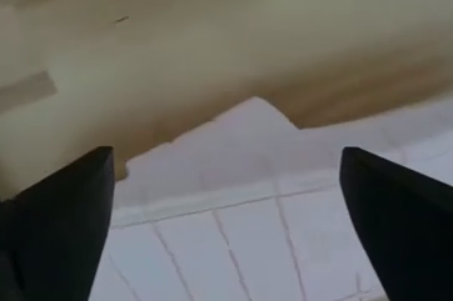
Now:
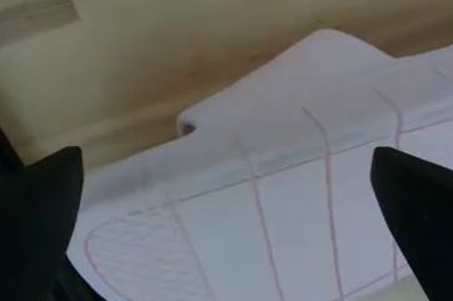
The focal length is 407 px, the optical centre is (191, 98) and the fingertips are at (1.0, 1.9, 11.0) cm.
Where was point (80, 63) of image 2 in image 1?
[59, 127]
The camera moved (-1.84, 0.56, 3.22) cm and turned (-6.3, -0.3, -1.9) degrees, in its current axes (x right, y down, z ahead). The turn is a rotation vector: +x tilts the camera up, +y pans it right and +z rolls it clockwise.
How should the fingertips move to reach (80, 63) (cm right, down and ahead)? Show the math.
In image 1: (59, 127)
Lens distortion: small
Without the rotation = (59, 127) rotated by (6.3, 0.3, 1.9) degrees = (61, 78)
Disparity in x = 61 − 80 = -19 px
Pixels from centre = 61 − 191 = -130 px
Depth = (focal length × move right − pixels from centre × move ahead) / disparity = (407 × (-1.84) − (-130) × 3.22) / (-19) = (-748.88 − (-418.6)) / (-19) = -330.28 / (-19) = 17.4 cm
Right of the camera = (x − centre x) × depth / focal length = (80 − 191) × 17.4 / 407 = -4.7 cm
Down from the camera = (y − centre y) × depth / focal length = (63 − 98) × 17.4 / 407 = -1.5 cm
Offset = (right, down, depth) − fingertips = (-4.7, -1.5, 17.4) − (1.0, 1.9, 11.0) = (-5.7, -3.4, 6.4) cm
Between the fingers? no
